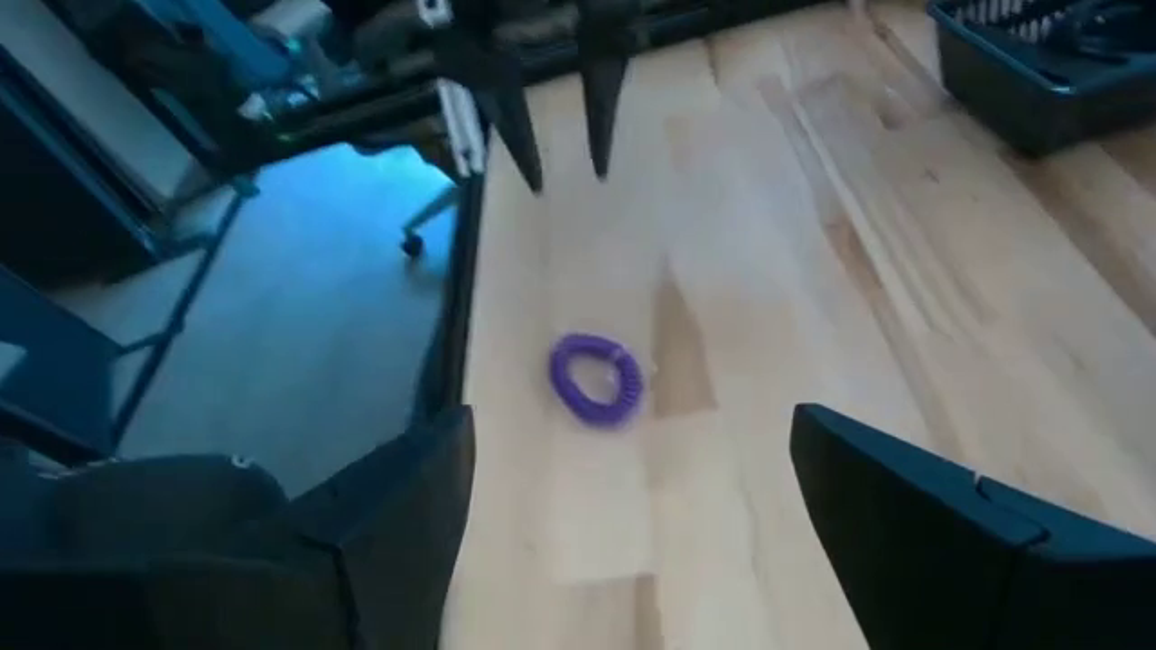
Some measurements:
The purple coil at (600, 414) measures 4.2 cm across.
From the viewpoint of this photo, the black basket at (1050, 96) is 27.7 cm away.
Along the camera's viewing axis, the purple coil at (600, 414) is 28.4 cm out.
